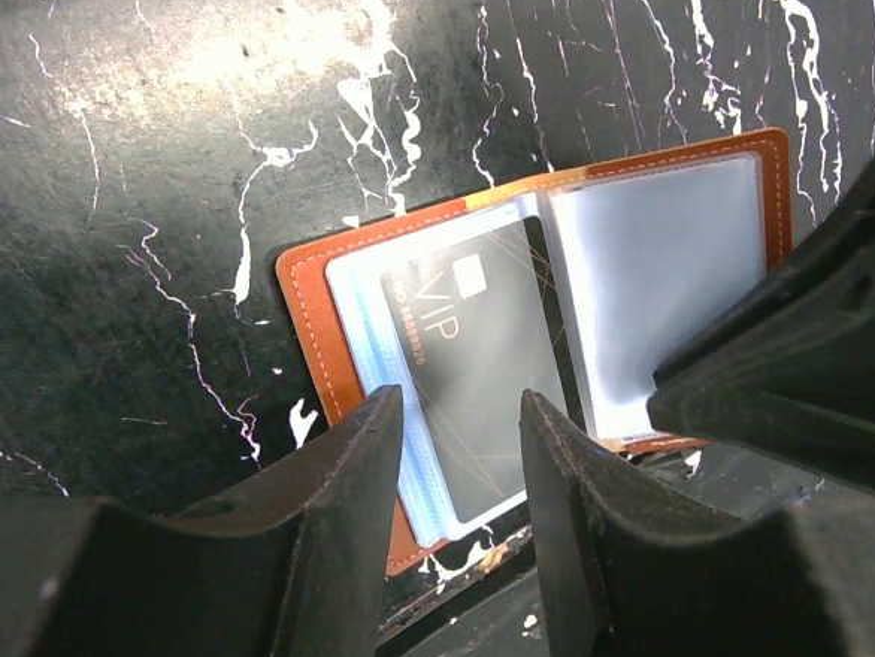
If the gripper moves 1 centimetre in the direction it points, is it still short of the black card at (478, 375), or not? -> yes
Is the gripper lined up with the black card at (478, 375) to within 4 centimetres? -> yes
